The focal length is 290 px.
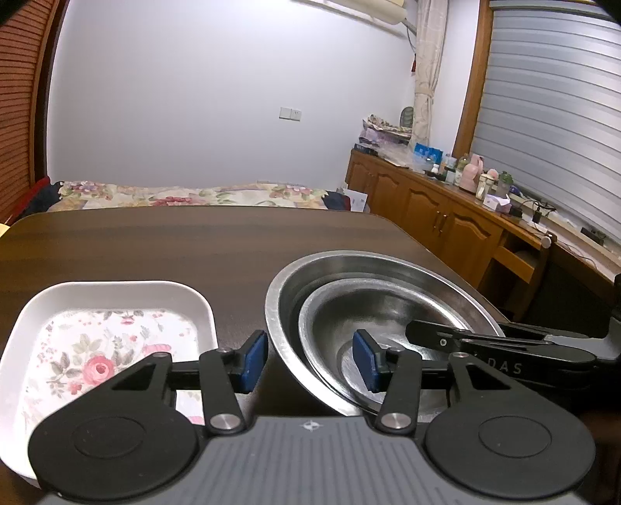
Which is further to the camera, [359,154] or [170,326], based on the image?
[359,154]

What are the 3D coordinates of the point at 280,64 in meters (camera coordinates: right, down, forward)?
(-0.245, -1.525, 1.749)

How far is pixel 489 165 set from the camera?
160.0 centimetres

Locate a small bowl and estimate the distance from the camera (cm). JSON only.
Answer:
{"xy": [388, 323], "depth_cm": 22.2}

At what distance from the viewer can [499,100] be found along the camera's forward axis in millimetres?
1404

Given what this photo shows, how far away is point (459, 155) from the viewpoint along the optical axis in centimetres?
175.4

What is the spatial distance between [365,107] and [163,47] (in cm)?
169.5

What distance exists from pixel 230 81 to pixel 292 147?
2.400 ft

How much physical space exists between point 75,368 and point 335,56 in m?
2.458

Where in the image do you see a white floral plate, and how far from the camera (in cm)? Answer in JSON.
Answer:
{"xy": [117, 295], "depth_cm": 18.1}

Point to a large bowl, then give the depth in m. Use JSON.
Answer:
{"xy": [287, 288], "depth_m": 0.181}

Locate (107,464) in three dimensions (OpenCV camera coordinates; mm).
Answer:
(-42, 40, 37)

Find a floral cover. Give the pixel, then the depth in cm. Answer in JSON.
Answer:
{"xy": [186, 194], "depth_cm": 126.4}

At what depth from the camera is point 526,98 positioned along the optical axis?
47.52 inches

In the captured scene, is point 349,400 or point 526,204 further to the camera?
point 526,204

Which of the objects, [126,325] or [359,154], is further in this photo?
[359,154]

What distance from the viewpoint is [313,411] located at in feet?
0.530

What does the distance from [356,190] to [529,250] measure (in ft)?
4.866

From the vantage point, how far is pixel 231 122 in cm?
188.0

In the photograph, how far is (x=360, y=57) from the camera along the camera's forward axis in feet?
6.177

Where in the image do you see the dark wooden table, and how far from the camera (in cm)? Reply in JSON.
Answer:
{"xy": [194, 240], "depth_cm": 33.3}

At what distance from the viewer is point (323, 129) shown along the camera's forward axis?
2155mm
